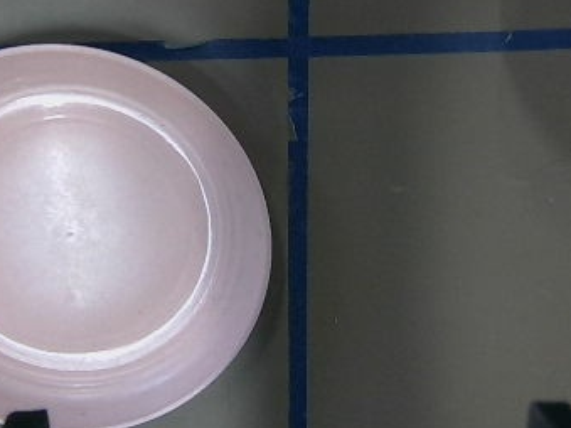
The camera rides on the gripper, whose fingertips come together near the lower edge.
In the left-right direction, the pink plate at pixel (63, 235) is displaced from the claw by 97 millimetres to the left.
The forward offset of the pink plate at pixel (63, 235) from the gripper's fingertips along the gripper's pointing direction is 242 millimetres.
